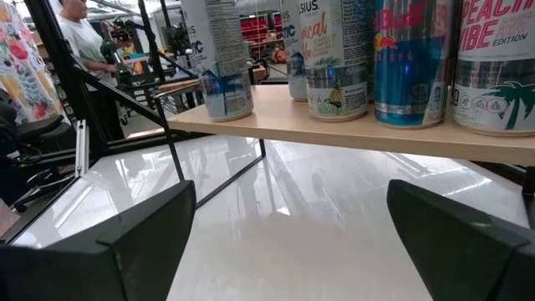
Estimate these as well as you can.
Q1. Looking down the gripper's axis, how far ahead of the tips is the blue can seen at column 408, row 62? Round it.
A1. 0.11 m

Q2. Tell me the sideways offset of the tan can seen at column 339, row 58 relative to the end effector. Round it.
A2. 0.05 m to the right

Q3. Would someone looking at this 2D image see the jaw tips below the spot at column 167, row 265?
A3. no

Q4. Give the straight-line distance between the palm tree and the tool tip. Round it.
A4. 0.16 m

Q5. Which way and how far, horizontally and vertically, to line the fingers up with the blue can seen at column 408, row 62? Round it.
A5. 0.09 m to the right, 0.05 m up

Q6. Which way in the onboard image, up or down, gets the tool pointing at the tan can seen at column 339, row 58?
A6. up

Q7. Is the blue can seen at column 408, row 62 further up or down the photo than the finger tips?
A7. up

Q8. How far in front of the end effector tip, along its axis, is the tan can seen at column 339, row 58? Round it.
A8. 0.14 m

